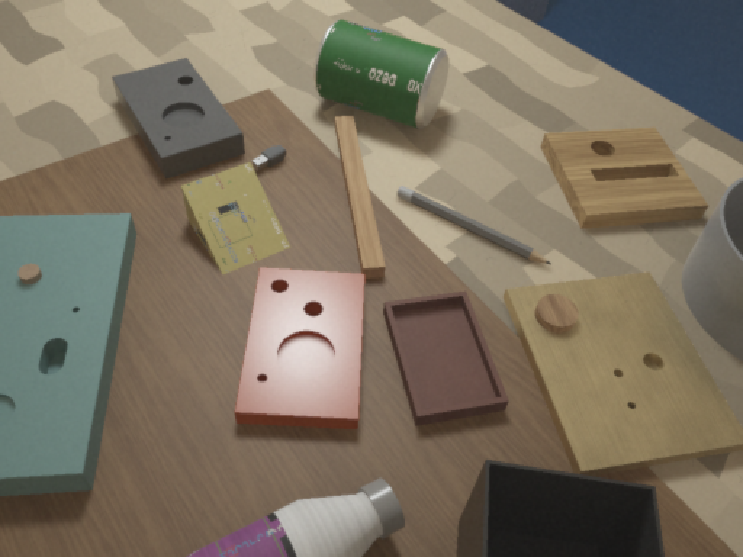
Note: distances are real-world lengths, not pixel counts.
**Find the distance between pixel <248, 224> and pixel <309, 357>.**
13.0 centimeters

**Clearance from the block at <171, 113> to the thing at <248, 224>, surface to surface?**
5.3 centimeters

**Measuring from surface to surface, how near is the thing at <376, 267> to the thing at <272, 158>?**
4.8 centimeters

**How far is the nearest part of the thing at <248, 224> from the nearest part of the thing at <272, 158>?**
2.9 centimeters

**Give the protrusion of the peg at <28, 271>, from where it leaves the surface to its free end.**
0.6 centimeters

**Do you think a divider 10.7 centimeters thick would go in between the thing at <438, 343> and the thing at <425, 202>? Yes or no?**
no

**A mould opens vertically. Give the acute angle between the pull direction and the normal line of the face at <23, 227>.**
0°

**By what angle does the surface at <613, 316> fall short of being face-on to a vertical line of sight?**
0°

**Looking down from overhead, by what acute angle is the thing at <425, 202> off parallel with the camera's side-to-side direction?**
33°

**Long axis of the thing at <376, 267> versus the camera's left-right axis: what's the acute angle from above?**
81°

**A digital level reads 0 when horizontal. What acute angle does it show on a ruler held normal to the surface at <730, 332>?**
2°

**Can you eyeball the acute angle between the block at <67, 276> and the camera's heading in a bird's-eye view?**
10°

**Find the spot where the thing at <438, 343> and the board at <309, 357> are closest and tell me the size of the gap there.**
1.5 centimeters

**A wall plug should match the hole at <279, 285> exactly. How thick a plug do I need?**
1.3 centimeters

